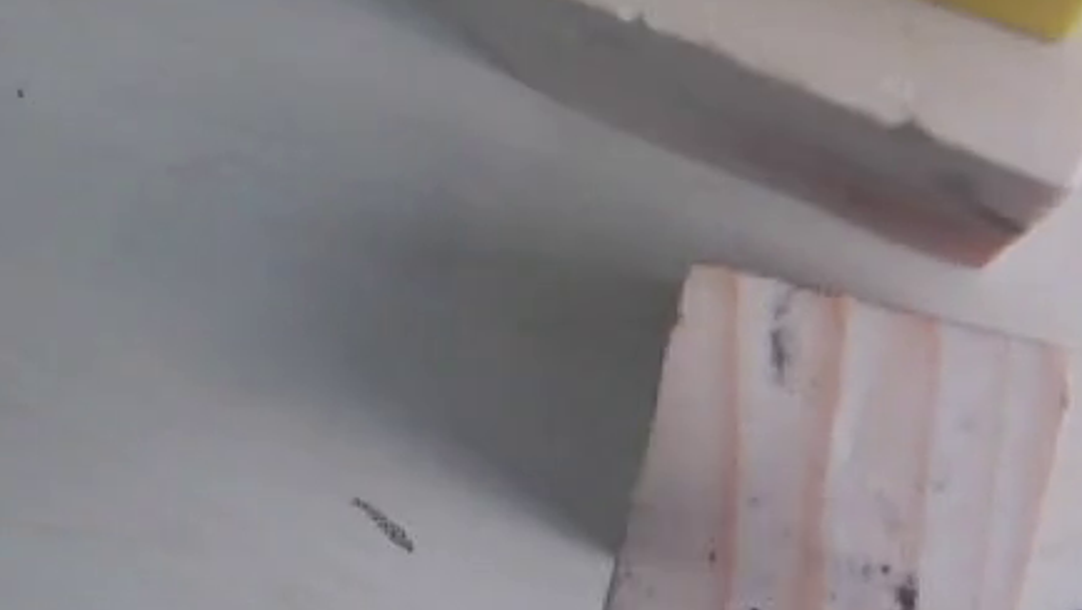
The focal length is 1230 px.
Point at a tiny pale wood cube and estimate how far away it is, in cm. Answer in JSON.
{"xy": [843, 478], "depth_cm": 15.3}
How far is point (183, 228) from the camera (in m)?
0.221
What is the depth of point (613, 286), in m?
0.209
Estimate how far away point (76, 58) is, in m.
0.225
